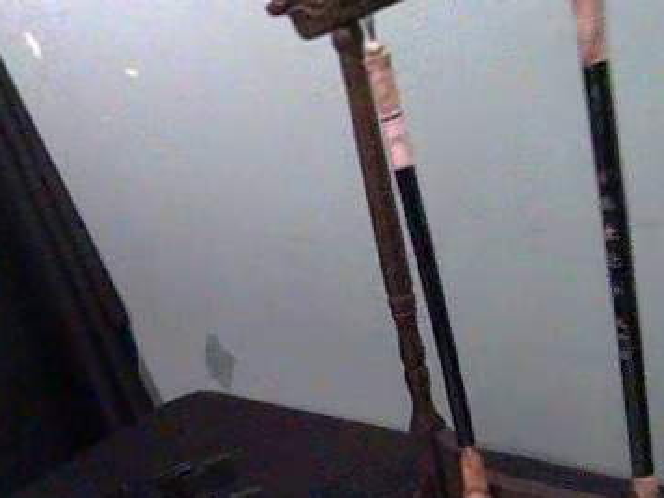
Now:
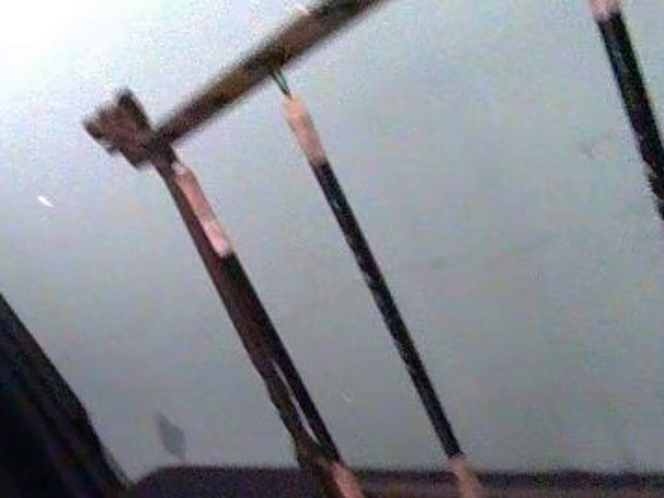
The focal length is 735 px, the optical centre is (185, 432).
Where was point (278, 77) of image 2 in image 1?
out of view
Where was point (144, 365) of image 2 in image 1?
[209, 281]
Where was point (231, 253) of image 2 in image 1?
[409, 165]
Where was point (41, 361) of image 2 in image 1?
[92, 256]
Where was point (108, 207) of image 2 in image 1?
[210, 94]
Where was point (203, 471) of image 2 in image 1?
[251, 406]
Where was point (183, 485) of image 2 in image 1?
[226, 418]
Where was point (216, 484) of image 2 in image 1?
[265, 424]
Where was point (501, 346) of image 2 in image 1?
[659, 337]
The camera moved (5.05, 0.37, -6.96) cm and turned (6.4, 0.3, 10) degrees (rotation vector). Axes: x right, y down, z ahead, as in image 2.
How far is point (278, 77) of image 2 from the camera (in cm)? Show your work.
Match in image 1: out of view, so can't triangulate
Depth by eye ≈ 30.9 cm
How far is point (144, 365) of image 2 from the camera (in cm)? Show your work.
Match in image 1: (209, 281)
Lens distortion: small
With the camera's turn undone = (209, 281) rotated by (-6.4, -0.3, -10) degrees = (186, 363)
Shift in x = 186 - 144 = 42 px
Pixels from centre = 186 - 185 = 1 px
Depth = (focal length × move right - pixels from centre × move ahead) / shift = (735 × 5.05 - 1 × (-6.96)) / 42 = (3711.75 - (-6.96)) / 42 = 3718.71 / 42 = 88.5 cm
